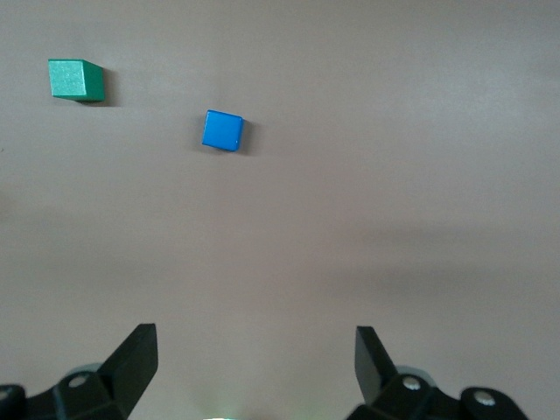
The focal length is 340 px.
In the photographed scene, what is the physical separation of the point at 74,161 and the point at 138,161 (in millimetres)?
102

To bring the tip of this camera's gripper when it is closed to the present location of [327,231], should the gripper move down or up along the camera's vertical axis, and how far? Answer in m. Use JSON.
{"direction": "up", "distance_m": 0.027}

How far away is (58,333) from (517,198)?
0.82m

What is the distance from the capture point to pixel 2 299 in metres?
0.58

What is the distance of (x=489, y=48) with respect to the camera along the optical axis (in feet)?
1.67

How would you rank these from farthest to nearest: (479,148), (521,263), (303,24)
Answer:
1. (521,263)
2. (479,148)
3. (303,24)

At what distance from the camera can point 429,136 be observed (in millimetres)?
532

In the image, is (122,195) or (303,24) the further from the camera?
(122,195)

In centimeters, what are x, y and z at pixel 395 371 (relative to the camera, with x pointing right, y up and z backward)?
(3.8, -5.4, -11.4)

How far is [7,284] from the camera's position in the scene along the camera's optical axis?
57.2 cm

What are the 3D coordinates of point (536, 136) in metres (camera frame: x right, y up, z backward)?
(0.404, 0.120, -0.533)

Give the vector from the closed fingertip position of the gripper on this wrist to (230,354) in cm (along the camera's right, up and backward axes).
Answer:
(-8.1, -19.6, -43.7)

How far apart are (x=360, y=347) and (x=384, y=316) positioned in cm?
48.7

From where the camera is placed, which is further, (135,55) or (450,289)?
(450,289)

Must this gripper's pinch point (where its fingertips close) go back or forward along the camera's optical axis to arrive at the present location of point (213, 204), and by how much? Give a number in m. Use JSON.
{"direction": "forward", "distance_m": 0.386}

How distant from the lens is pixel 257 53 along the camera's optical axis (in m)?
0.51

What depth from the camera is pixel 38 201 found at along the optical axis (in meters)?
0.55

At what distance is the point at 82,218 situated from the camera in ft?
1.81

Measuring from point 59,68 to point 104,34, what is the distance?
0.09 metres

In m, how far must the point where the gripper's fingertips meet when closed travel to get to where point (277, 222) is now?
0.40

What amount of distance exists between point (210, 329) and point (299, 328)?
0.512 feet

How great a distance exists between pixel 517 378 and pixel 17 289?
903mm

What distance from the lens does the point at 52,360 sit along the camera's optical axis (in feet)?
1.97

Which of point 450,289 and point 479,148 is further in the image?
point 450,289

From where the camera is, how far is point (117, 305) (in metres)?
0.58

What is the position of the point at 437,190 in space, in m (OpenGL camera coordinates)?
(0.252, 0.034, -0.549)

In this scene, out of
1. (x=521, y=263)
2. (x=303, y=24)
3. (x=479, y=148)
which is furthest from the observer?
(x=521, y=263)
